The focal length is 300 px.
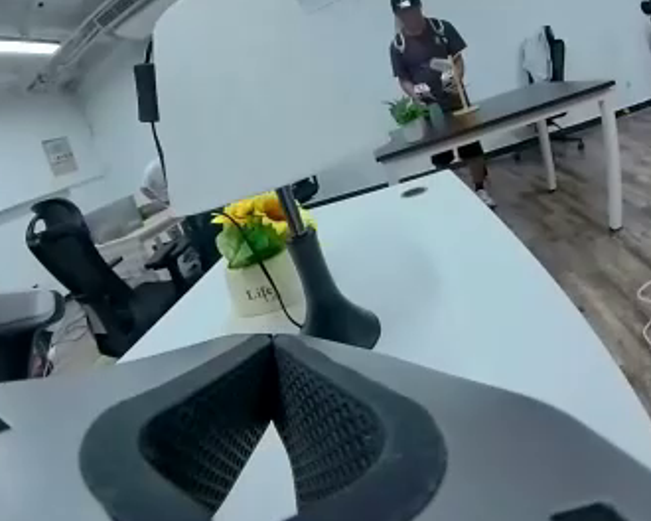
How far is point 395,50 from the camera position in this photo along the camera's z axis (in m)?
1.77

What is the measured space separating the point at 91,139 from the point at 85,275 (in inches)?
176.68

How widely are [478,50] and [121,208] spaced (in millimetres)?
3557

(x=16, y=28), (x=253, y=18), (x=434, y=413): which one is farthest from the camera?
(x=16, y=28)

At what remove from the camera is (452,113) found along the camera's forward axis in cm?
162.1

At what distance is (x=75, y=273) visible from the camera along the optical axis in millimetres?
1051

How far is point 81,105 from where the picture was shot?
11.660ft

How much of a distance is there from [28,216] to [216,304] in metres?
4.53

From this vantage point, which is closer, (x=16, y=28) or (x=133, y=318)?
(x=133, y=318)

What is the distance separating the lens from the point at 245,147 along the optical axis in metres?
0.19

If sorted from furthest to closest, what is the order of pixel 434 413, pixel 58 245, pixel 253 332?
pixel 58 245 → pixel 253 332 → pixel 434 413

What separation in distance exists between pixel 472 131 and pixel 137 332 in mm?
1696

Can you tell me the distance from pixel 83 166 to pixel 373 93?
454.4 centimetres

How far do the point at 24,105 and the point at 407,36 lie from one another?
16.635ft

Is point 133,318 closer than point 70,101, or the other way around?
point 133,318

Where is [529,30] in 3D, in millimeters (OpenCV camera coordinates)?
(2171, -2108, 2215)

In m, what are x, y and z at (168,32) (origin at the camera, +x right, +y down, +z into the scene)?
(-0.126, -0.184, 0.177)

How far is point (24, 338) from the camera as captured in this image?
0.514 feet

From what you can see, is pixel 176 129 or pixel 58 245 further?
pixel 58 245

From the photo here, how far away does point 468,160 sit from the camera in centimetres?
204.8

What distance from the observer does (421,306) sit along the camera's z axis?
36.8 centimetres

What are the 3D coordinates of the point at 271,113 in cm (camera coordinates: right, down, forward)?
(-3.6, -10.3, 19.1)

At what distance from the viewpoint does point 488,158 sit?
2871 mm
